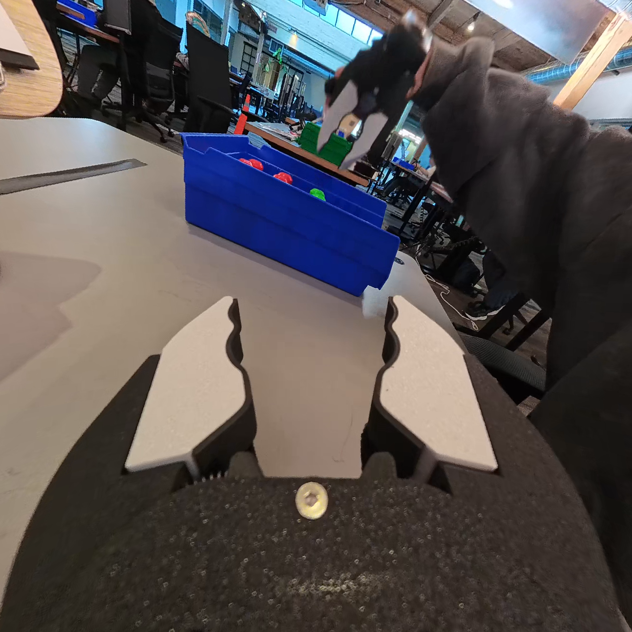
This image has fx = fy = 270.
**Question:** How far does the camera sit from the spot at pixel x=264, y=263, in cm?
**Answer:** 36.0 centimetres

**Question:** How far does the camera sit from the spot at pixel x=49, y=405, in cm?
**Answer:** 14.7 centimetres

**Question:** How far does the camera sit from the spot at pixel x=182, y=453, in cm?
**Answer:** 6.0 centimetres

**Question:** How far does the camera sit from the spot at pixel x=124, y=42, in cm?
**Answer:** 230.5 centimetres

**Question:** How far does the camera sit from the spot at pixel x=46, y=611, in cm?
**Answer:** 4.0 centimetres

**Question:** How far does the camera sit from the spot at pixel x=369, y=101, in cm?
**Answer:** 36.6 centimetres

